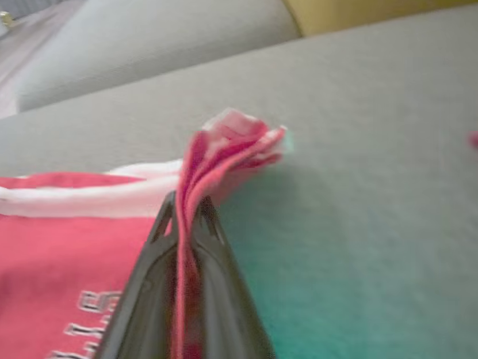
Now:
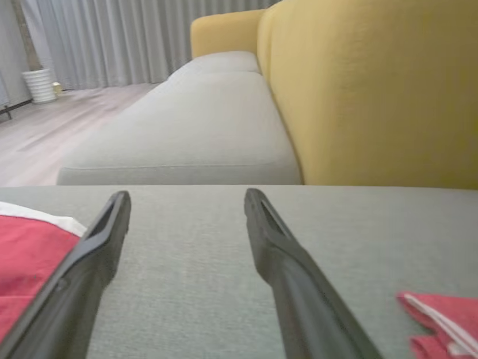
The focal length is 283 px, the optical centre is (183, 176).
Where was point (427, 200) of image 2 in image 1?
[475, 15]
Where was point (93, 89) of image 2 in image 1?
[46, 9]
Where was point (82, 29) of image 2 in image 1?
out of view
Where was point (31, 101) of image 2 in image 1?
out of view
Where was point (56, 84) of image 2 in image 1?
[3, 14]
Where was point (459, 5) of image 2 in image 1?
out of view
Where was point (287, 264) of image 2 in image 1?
on the gripper
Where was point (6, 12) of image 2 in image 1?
out of view
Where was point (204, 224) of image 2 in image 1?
[184, 110]
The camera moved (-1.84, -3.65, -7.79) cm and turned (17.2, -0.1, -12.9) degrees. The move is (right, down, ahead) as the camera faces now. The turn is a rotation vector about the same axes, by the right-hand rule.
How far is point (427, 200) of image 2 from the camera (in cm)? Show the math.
In image 1: (475, 15)
Lens distortion: too large to triangulate
Estimated depth: about 34.0 cm
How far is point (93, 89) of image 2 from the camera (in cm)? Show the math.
In image 1: (46, 9)
Lens distortion: small
Corrected for the turn = (46, 9) rotated by (-17.2, 0.1, 12.9) degrees = (91, 87)
Shift in x = 91 - 93 = -2 px, too small to triangulate
Estimated depth: about 396.2 cm
